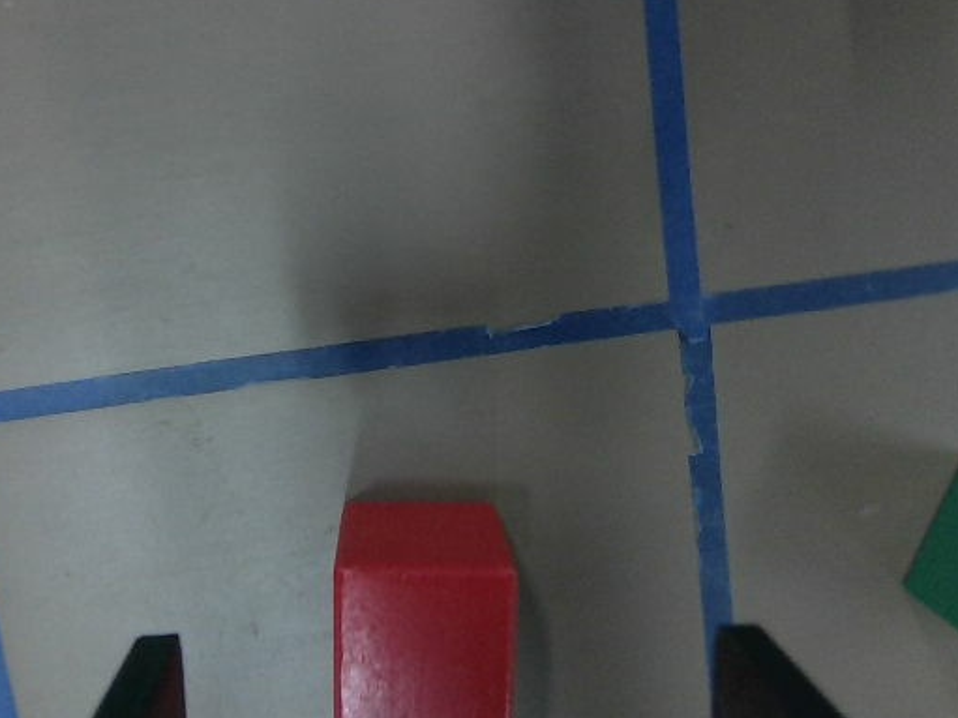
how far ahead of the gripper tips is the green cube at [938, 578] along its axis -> 10.7 centimetres
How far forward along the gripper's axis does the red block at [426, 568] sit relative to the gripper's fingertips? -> 7.2 centimetres
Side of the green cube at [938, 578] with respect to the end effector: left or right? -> right
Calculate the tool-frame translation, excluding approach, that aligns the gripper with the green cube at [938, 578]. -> right by 16.2 centimetres, then down by 3.0 centimetres
